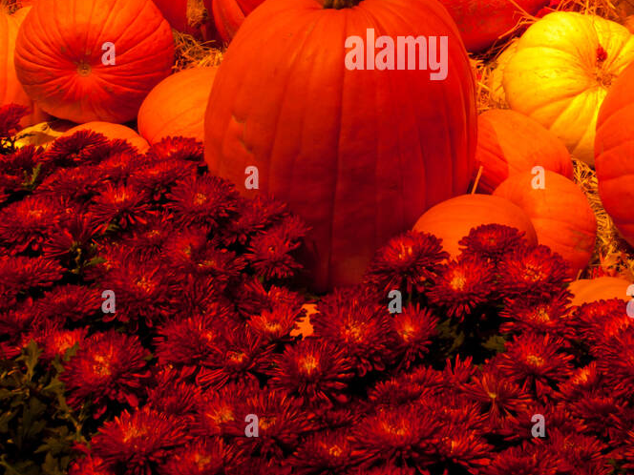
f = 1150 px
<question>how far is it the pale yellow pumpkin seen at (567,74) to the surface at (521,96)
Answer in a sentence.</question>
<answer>A straight line from the pale yellow pumpkin seen at (567,74) to the surface at (521,96) would be 6.1 cm long.</answer>
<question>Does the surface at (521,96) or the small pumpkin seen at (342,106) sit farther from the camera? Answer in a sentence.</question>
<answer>Of the surface at (521,96) and the small pumpkin seen at (342,106), the camera is farther from the surface at (521,96).</answer>
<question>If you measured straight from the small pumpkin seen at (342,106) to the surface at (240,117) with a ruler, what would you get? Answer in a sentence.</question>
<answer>In the real scene, the small pumpkin seen at (342,106) and the surface at (240,117) are separated by 10.3 cm, point to point.</answer>
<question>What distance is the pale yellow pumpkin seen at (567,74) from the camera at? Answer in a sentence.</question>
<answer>The z-distance from the camera to the pale yellow pumpkin seen at (567,74) is 138.2 cm.</answer>
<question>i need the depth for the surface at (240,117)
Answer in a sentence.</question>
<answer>In this image, the depth of the surface at (240,117) is roughly 109.1 cm.</answer>
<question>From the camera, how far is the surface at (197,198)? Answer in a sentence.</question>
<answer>The surface at (197,198) sits 96.9 cm from the camera.</answer>
